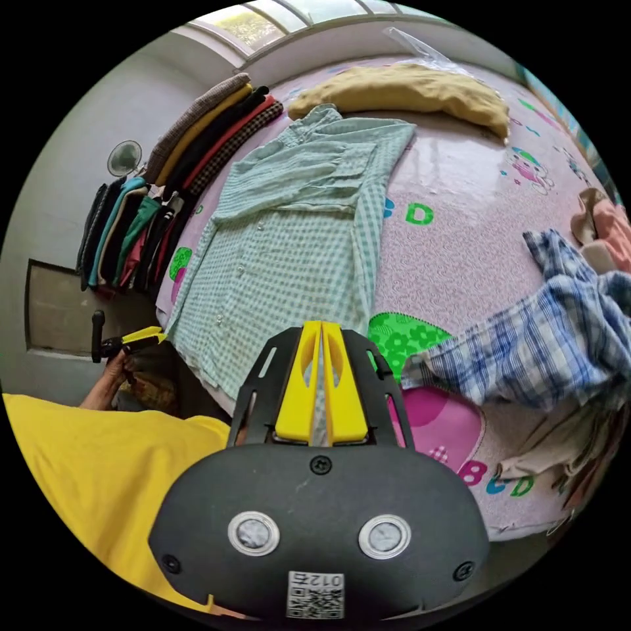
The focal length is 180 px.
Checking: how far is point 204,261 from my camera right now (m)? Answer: It's 0.531 metres away.
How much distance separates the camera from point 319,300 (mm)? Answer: That's 322 millimetres.
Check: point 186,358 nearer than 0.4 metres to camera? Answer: nope
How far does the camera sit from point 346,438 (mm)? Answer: I'd say 57 millimetres.
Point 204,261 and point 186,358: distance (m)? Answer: Around 0.324 metres, point to point.
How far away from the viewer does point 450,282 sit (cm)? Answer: Point 450,282 sits about 23.5 centimetres away.
